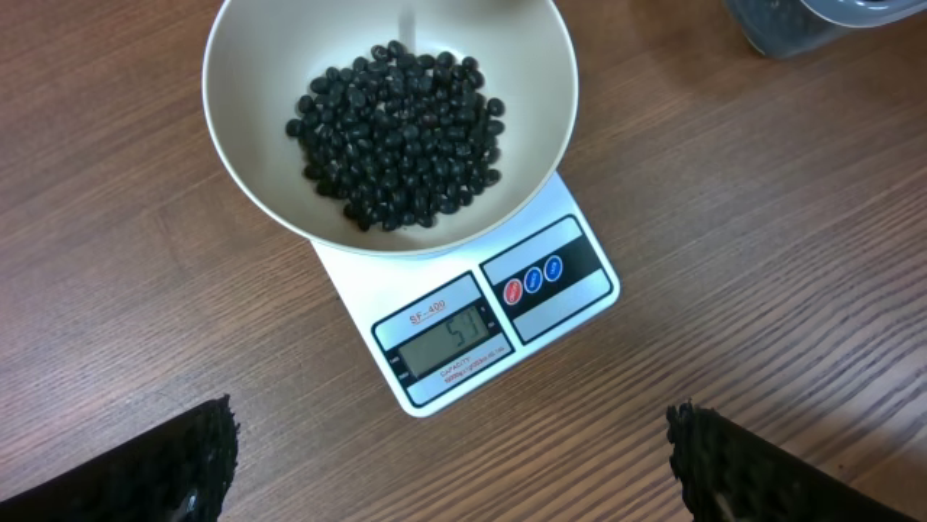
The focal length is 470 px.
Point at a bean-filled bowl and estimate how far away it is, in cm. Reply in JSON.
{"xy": [381, 187], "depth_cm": 26.0}
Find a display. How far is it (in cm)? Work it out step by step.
Position in the image: (461, 331)
Endpoints: (406, 362), (481, 320)
Apparent size = √((481 - 406)² + (362 - 320)²) = 86 px
Physical size ≈ 5.0 cm
Depth = focal length · physical size / apparent size = 470 · 5.0 / 86 = 27.3 cm
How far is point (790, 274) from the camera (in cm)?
32.1
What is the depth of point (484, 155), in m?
0.269
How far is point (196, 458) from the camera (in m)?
0.082
